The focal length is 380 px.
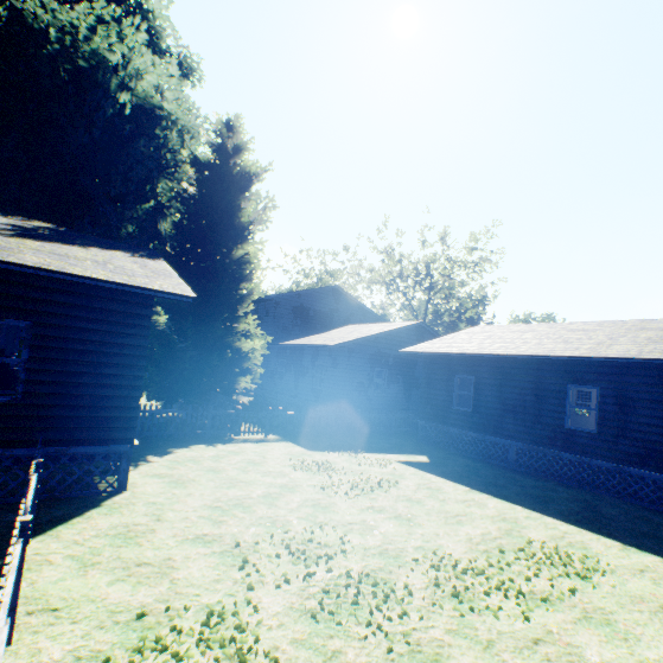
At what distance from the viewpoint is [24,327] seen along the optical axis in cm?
1573

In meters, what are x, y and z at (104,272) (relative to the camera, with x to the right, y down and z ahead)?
(-4.58, -1.18, 8.02)

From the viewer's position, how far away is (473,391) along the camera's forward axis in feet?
54.5

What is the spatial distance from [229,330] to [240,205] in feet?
20.6

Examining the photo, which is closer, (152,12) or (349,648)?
(349,648)

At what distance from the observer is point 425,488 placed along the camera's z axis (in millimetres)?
11005

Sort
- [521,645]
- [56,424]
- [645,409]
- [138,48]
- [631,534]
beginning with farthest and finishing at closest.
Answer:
[138,48]
[645,409]
[631,534]
[56,424]
[521,645]

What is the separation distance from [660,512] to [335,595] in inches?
438

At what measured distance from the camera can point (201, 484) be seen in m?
9.63

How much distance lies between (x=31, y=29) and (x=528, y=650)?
28193mm

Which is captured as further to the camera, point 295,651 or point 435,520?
point 435,520

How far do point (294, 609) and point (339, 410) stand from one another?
45.2ft

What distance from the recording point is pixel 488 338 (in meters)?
18.0

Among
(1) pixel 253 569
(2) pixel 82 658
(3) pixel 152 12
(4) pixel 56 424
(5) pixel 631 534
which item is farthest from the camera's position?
(3) pixel 152 12

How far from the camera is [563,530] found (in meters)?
8.53

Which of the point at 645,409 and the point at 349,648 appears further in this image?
the point at 645,409

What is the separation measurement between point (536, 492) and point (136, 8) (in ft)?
118

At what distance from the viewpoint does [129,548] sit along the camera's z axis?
6.22 meters

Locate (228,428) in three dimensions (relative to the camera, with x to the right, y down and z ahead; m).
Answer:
(-4.18, 4.02, 15.62)

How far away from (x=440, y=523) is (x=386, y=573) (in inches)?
112

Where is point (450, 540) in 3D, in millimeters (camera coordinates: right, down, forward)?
(2445, 4293, 7508)

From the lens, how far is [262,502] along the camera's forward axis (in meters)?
8.76

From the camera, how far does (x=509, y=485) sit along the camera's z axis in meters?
12.1
